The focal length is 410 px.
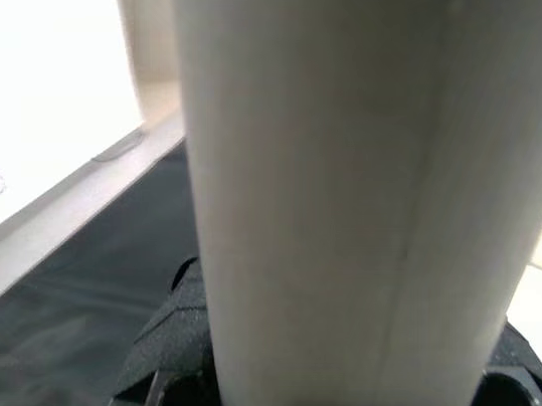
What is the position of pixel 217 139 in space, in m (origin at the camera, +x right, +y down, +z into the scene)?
(-0.006, -0.007, 0.044)

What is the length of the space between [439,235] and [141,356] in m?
0.048

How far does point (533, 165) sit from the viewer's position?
41 mm

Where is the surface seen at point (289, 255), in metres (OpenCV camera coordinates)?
(0.002, 0.006, 0.047)

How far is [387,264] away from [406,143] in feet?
0.047

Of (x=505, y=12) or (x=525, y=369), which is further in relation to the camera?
(x=525, y=369)

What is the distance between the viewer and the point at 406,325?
0.163 ft

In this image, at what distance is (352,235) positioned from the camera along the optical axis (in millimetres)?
44

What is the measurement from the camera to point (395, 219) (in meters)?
0.043

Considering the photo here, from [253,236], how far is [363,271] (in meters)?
0.013

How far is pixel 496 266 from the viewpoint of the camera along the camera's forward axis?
0.047 meters

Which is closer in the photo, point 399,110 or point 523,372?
point 399,110

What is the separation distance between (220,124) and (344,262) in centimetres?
2.1

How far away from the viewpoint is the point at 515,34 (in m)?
0.035

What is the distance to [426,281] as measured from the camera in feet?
0.153

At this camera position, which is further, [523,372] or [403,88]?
[523,372]

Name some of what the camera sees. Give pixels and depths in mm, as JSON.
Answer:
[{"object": "leg", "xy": [338, 199], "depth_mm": 43}]

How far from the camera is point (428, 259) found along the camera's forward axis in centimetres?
4.5
